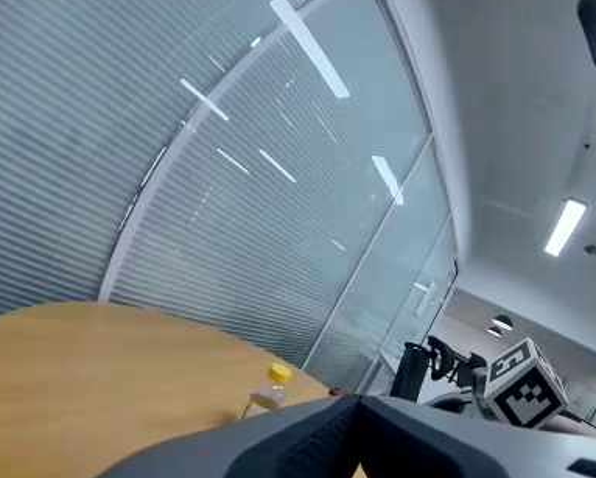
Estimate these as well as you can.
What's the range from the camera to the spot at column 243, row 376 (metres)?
0.63
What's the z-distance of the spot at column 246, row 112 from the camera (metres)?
0.78
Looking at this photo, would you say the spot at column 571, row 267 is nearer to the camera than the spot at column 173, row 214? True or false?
false
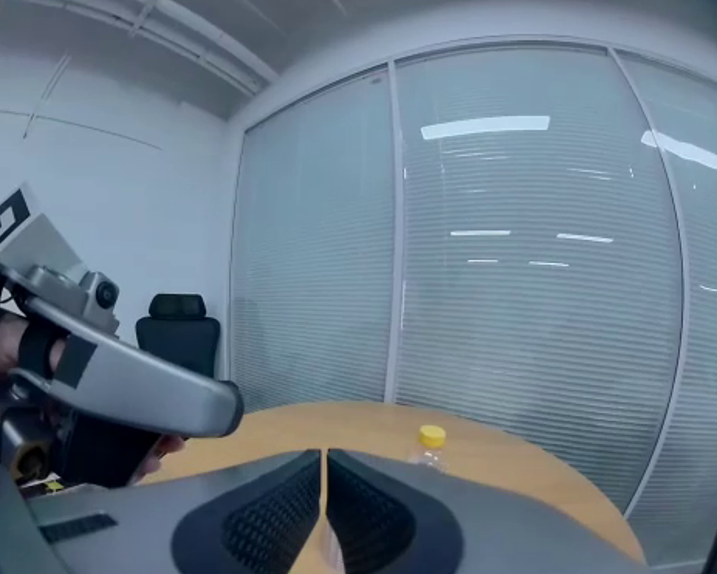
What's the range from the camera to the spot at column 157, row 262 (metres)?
1.15
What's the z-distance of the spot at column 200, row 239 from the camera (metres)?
1.42
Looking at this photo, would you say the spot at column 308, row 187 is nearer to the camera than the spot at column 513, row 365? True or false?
false
